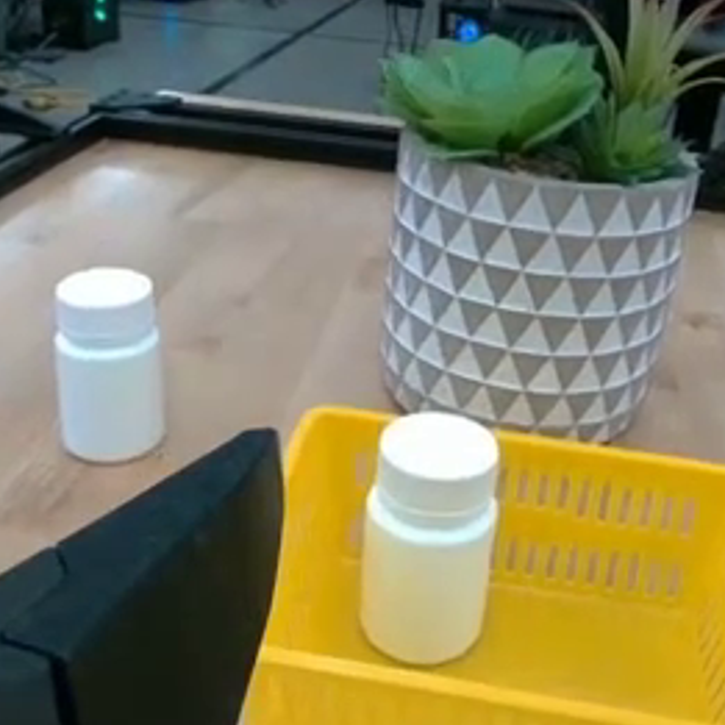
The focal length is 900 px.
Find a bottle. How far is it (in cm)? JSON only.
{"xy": [429, 506], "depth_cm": 25.6}
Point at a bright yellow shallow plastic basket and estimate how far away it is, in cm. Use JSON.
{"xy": [640, 676], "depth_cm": 28.4}
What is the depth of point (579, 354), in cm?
36.7
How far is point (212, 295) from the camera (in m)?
0.50
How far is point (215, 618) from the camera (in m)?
0.08
